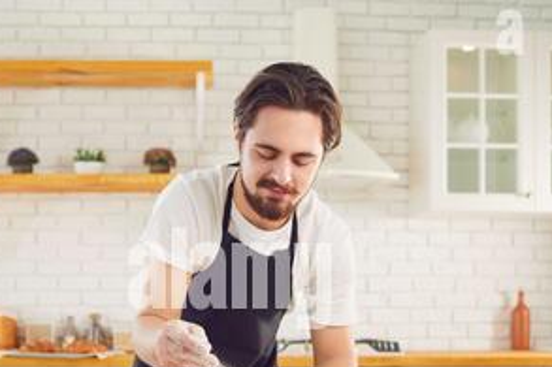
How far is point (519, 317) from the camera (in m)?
5.020
